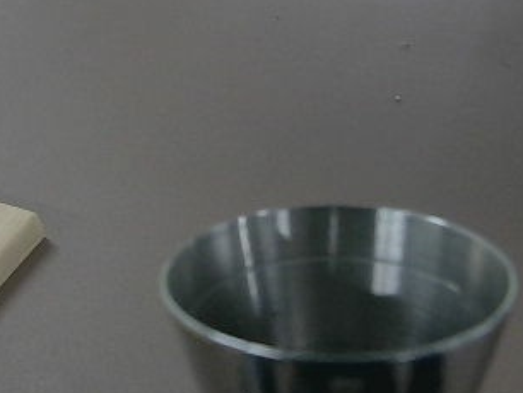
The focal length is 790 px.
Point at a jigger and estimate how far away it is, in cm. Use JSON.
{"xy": [339, 325], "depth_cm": 12.9}
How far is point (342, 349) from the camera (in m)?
0.129
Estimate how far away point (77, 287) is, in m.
0.370
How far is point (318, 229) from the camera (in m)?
0.131
